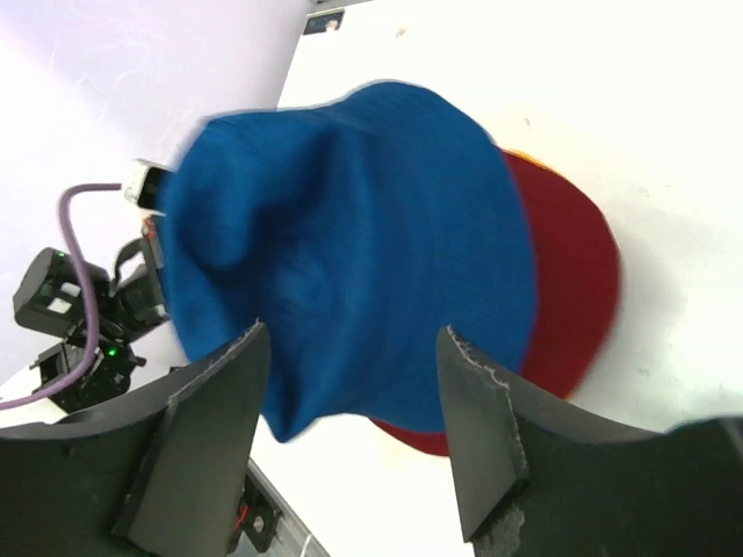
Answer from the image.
### Which side of the blue hat @ [356, 223] would I tap, left or right as seen in the image, to move it closer to the red hat @ [576, 250]?
Left

### Suppose a gust pushed the red hat @ [576, 250] rightward in the camera's view. Would that bring it nearer to the blue hat @ [356, 223] side to side?
No

